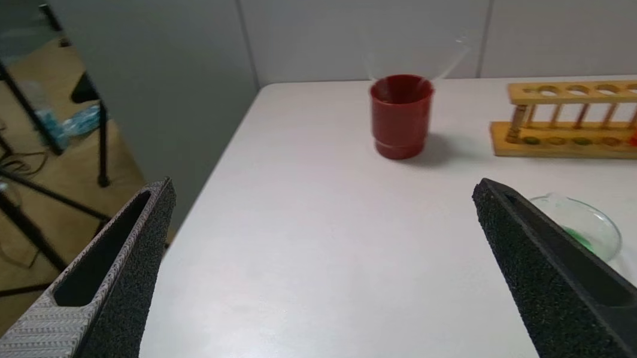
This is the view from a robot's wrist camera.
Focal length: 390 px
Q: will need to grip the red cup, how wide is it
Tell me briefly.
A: 0.071 m wide.
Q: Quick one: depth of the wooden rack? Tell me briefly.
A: Somewhere near 0.510 m.
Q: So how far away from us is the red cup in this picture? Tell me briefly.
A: Somewhere near 0.538 m.
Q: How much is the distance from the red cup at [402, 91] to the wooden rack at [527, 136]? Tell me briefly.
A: roughly 0.175 m
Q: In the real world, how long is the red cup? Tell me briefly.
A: About 0.115 m, I think.
